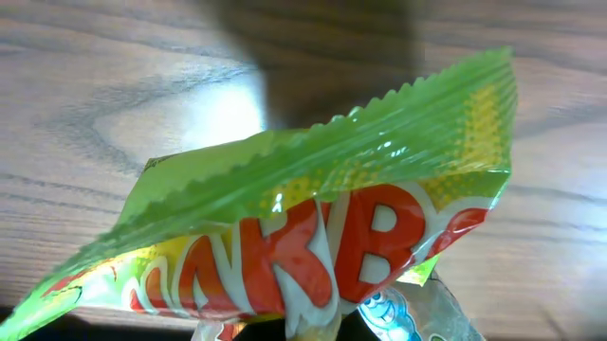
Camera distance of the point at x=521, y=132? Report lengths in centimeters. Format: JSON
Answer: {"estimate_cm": 14.8}
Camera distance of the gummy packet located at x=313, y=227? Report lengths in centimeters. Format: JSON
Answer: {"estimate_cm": 7.3}
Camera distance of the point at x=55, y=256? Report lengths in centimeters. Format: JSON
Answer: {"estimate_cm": 20.0}
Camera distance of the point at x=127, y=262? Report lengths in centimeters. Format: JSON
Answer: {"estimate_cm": 8.5}
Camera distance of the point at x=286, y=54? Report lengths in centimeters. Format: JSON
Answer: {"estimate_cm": 13.4}
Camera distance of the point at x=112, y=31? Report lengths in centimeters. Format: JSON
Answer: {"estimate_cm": 13.1}
